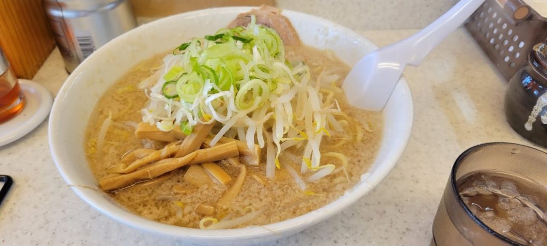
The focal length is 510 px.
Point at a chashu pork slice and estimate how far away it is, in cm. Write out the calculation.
Location: (270, 22)
Endpoints: (240, 14), (297, 34)
Span in pixels = sqrt((297 - 240)^2 + (34 - 14)^2) = 60 px
Actual span ≈ 5.5 cm
Distance = focal length * actual span / span in pixels = 510 * 5.5 / 60 = 46.8 cm
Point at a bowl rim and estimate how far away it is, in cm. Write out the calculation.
Location: (248, 230)
Endpoints: (51, 151), (398, 159)
Span in pixels = sqrt((398 - 51)^2 + (159 - 151)^2) = 347 px
Actual span ≈ 19.3 cm
Distance = focal length * actual span / span in pixels = 510 * 19.3 / 347 = 28.4 cm
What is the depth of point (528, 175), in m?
0.316
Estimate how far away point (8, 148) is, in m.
0.404
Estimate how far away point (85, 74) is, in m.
0.384
